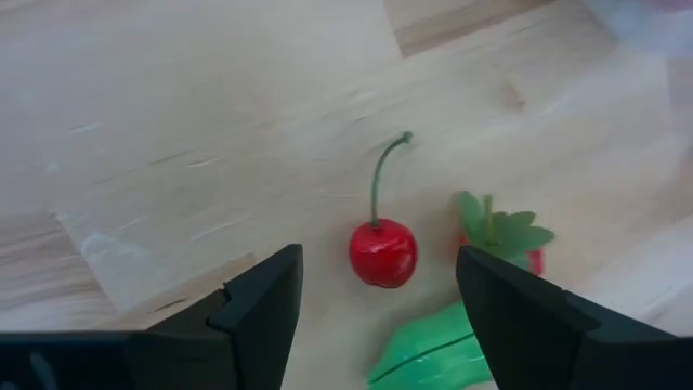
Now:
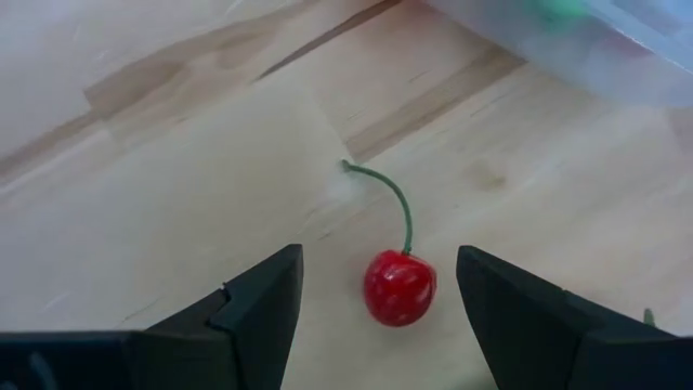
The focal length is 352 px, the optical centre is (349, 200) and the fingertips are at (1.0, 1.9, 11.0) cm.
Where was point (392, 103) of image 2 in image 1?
[442, 4]
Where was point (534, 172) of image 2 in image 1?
[550, 102]
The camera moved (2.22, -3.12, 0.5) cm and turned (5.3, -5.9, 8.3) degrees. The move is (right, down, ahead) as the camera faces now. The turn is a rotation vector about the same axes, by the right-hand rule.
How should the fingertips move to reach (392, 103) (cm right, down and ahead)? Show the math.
Same point in image 1: (442, 4)
Lens distortion: small
Corrected for the turn = (442, 4) rotated by (-5.3, 5.9, -8.3) degrees = (450, 26)
Disparity in y = 26 - 103 = -77 px
Pixels from centre = 26 - 200 = -174 px
Depth = (focal length × move down - pixels from centre × move ahead) / disparity = (352 × (-3.12) - (-174) × 0.5) / (-77) = (-1098.24 - (-87)) / (-77) = -1011.24 / (-77) = 13.1 cm
Right of the camera = (x - centre x) × depth / focal length = (392 - 349) × 13.1 / 352 = 1.6 cm
Down from the camera = (y - centre y) × depth / focal length = (103 - 200) × 13.1 / 352 = -3.6 cm
From the fingertips = (right, down, depth) - fingertips = (1.6, -3.6, 13.1) - (1.0, 1.9, 11.0) = (0.6, -5.5, 2.1) cm
If I closed now, would that point be between the fingertips? no
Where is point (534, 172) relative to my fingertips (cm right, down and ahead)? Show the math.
Same point in image 1: (550, 102)
Lens distortion: small
Corrected for the turn = (550, 102) rotated by (-5.3, 5.9, -8.3) degrees = (580, 100)
Disparity in y = 100 - 172 = -72 px
Pixels from centre = 100 - 200 = -100 px
Depth = (focal length × move down - pixels from centre × move ahead) / disparity = (352 × (-3.12) - (-100) × 0.5) / (-72) = (-1098.24 - (-50)) / (-72) = -1048.24 / (-72) = 14.6 cm
Right of the camera = (x - centre x) × depth / focal length = (534 - 349) × 14.6 / 352 = 7.7 cm
Down from the camera = (y - centre y) × depth / focal length = (172 - 200) × 14.6 / 352 = -1.2 cm
From the fingertips = (right, down, depth) - fingertips = (7.7, -1.2, 14.6) - (1.0, 1.9, 11.0) = (6.7, -3.1, 3.6) cm
If I closed now, would that point be between the fingertips? no
